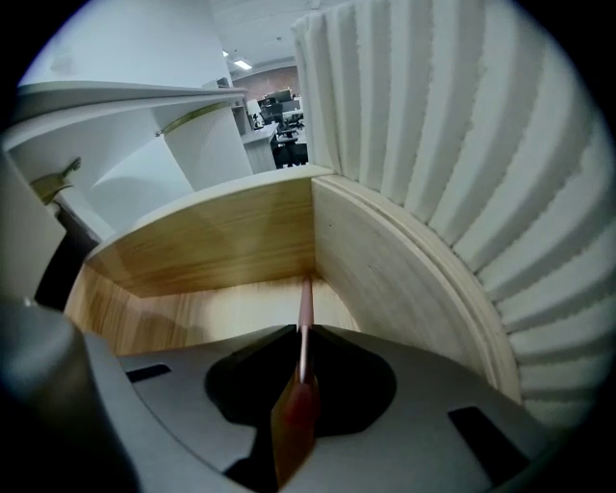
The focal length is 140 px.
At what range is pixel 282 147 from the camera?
1229 mm

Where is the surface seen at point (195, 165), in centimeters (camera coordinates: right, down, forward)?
(-38.7, -31.9, 40.2)

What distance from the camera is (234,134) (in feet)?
1.44

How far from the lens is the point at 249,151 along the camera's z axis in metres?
1.08

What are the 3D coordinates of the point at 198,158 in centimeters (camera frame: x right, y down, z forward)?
(-36.7, -33.4, 38.8)

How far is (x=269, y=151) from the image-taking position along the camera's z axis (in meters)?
1.14

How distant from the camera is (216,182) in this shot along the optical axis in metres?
0.49

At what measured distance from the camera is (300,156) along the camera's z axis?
1.33 metres

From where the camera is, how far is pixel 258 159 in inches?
46.02

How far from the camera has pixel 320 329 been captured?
0.324 ft

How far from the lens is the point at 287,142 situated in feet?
3.69
